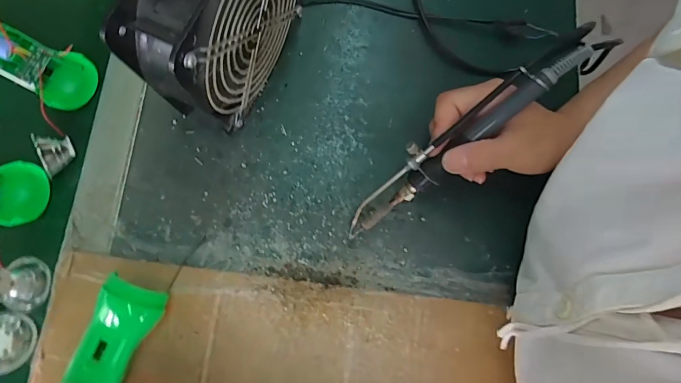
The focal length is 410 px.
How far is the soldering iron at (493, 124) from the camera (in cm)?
28.9
